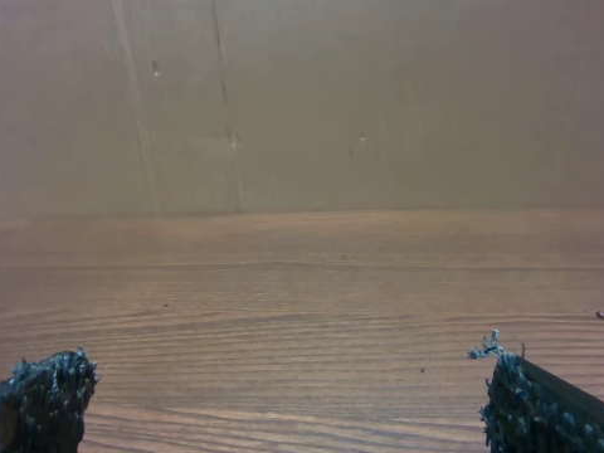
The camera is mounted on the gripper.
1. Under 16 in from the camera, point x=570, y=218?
No
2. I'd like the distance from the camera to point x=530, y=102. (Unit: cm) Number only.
54.6
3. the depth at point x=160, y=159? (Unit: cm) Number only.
63.6
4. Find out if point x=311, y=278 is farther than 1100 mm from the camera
No
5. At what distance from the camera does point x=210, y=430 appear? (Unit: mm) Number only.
295
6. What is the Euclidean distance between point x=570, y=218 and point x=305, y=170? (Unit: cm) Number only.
37.5
